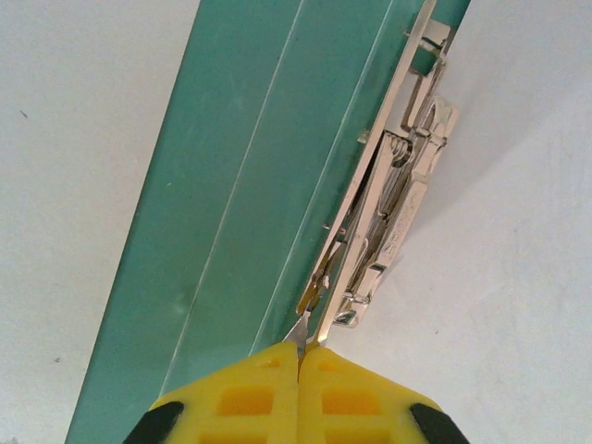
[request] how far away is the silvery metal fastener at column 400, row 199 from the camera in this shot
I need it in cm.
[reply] 9.9 cm.
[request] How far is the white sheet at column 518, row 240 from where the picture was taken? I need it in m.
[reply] 0.127 m.
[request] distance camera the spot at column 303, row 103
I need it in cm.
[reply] 8.2 cm.
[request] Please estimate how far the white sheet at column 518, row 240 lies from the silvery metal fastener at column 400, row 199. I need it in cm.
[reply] 5.9 cm.
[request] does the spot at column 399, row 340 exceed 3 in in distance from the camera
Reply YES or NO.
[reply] YES.
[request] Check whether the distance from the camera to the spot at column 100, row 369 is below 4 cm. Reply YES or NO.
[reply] NO.
